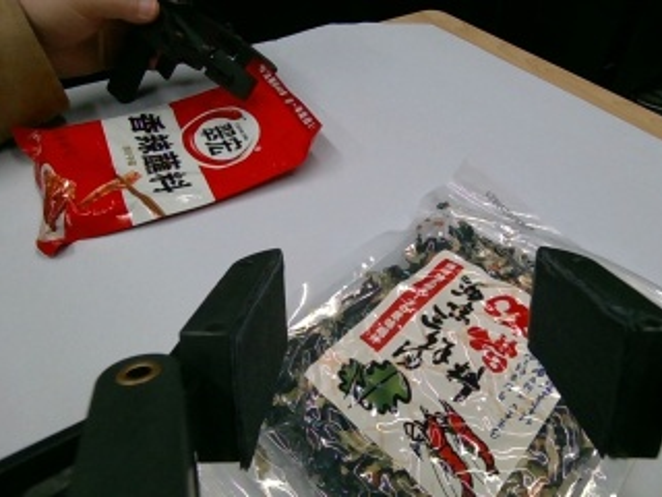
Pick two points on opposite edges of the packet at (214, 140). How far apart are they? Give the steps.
True span ~ 20.7 cm
Endpoints: (39, 191), (312, 113)
Span in pixels = sqrt((312 - 39)**2 + (191 - 113)**2) = 284 px
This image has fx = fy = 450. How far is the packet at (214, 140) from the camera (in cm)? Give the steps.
Distance from the camera = focal length * true span / span in pixels = 450 * 20.7 / 284 = 32.8 cm
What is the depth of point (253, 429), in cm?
7.5
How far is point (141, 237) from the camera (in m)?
0.308
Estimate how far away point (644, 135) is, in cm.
39.3
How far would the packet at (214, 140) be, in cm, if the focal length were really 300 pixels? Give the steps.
Distance from the camera = focal length * true span / span in pixels = 300 * 20.7 / 284 = 21.9 cm
